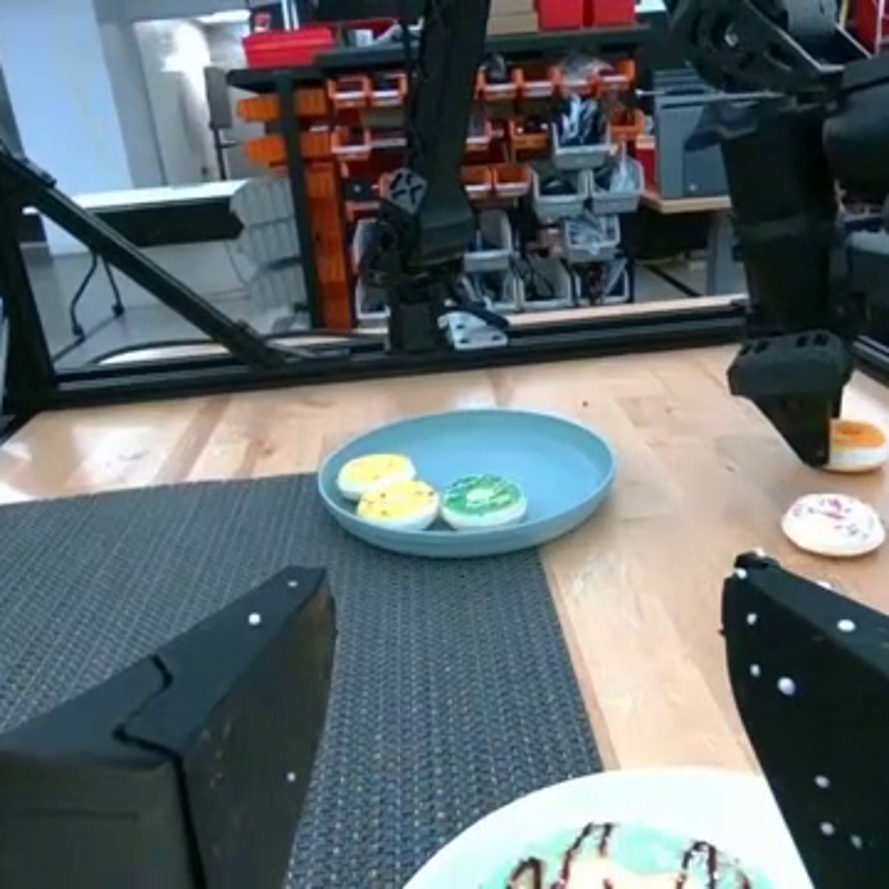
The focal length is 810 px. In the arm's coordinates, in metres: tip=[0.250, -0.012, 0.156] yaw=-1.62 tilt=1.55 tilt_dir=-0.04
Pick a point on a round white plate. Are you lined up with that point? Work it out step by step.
Round white plate: pixel (707, 803)
Spot straight below the gripper: below the picture
Error right in the picture ≈ 0.054 m
Error up in the picture ≈ 0.096 m
Picture right, in the arm's axes = (cos(yaw), sin(yaw)) = (cos(-1.62), sin(-1.62)) = (-0.049, -0.999)
Picture up, in the arm's axes = (-sin(yaw), cos(yaw)) = (0.999, -0.049)
Move = error right * picture right + error up * picture up = 0.054 * (-0.049, -0.999) + 0.096 * (0.999, -0.049) = (0.093, -0.059) m
New position = tip + move = (0.250, -0.012) + (0.093, -0.059) = (0.343, -0.071) m
Length of the move = sqrt(0.093^2 + (-0.059)^2) = 0.110 m
Lined up (within 0.02 m)? 0.110 >= 0.02, so no
